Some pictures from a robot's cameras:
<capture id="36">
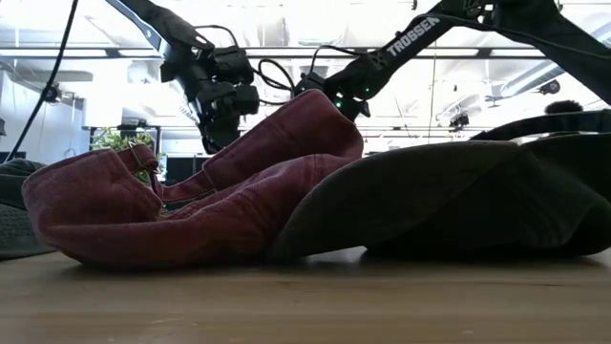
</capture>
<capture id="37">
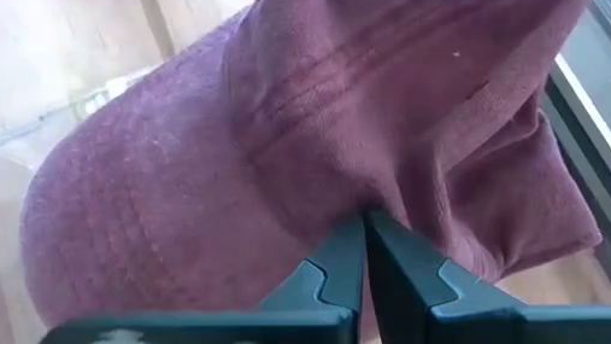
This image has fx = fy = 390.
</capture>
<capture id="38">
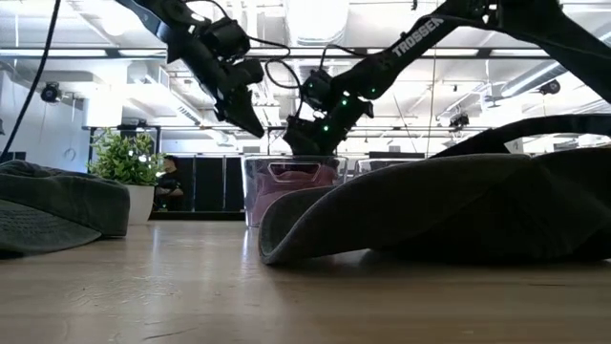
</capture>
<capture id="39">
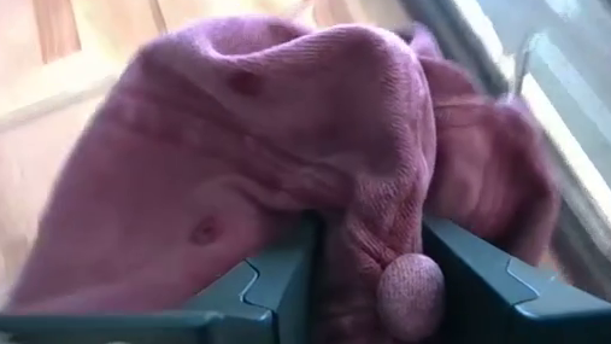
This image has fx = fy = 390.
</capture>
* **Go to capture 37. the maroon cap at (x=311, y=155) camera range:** 10.2 centimetres
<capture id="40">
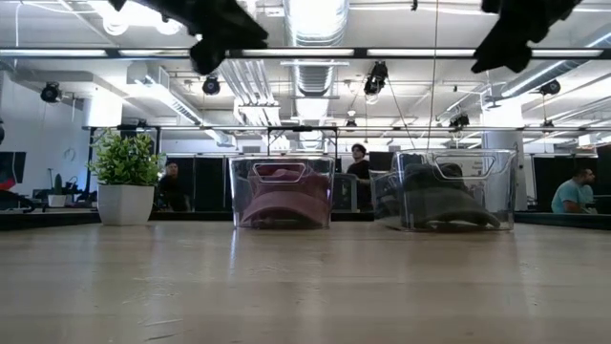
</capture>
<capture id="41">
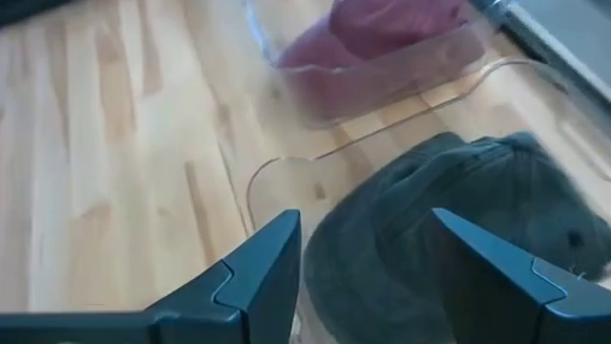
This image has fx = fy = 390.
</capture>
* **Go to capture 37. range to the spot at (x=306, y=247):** 11.2 centimetres
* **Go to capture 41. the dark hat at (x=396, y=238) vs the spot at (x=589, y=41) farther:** the spot at (x=589, y=41)
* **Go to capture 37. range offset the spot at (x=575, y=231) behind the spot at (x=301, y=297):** 6.7 centimetres
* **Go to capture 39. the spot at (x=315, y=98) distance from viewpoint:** 9.4 centimetres
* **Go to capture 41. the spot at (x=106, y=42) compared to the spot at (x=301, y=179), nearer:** the spot at (x=301, y=179)
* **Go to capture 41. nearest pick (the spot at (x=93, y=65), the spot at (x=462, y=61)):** the spot at (x=462, y=61)
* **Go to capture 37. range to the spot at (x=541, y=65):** 11.0 centimetres
